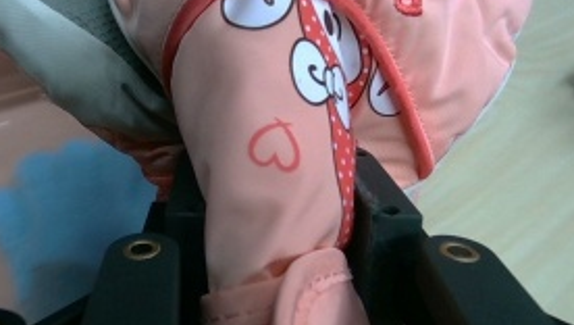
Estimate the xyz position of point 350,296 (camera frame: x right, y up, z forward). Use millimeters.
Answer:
(10, -22, 76)

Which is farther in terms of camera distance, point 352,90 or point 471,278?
point 352,90

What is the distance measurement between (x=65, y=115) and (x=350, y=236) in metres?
0.207

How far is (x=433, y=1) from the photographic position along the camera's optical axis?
0.316 ft

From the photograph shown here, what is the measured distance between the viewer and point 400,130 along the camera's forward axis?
0.105m

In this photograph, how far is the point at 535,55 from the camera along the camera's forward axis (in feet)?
1.536

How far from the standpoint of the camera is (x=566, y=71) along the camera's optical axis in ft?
1.561

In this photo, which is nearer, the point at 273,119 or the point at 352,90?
the point at 273,119

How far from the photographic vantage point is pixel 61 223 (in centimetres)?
21.3

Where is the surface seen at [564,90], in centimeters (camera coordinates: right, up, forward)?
(26.2, 6.9, 45.9)

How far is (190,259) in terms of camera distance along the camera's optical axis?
7.8 cm

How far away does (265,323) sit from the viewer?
2.78 inches

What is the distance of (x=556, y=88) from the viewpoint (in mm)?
454

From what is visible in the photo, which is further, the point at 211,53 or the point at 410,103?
the point at 410,103

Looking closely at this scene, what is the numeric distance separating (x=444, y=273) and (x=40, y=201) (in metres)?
0.205

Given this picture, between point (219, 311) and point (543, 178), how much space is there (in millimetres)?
377

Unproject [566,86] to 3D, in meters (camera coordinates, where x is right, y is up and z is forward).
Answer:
(0.266, 0.073, 0.463)

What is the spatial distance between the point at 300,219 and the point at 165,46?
0.130 feet

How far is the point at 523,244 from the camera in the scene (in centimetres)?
33.9

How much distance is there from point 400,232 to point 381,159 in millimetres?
33

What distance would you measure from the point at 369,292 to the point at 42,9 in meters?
0.082
